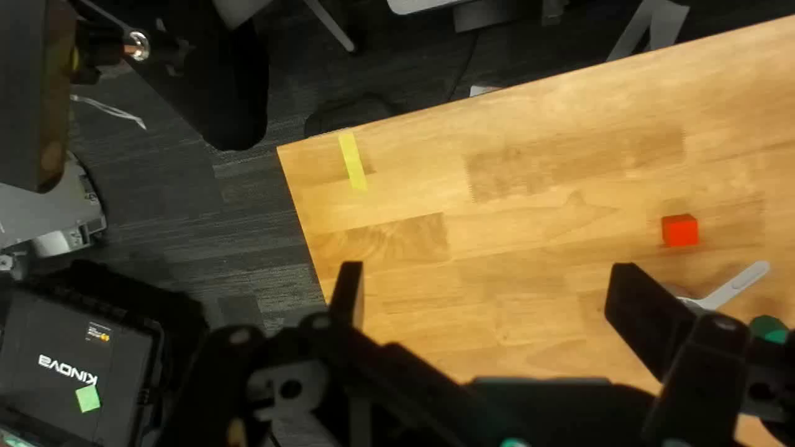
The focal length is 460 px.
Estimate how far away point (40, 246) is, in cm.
170.4
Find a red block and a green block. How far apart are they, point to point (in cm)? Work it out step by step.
Red block: pixel (680, 225), depth ≈ 56.8 cm
Green block: pixel (87, 393), depth ≈ 159.0 cm
Offset across the image ≈ 155.1 cm
Depth offset = 159.0 − 56.8 = 102.2 cm
Straight-line distance = √(offset across the image² + depth offset²) = √(155.1² + 102.2²) = 185.7 cm
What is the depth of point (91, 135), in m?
1.71
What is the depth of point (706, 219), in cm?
58.6
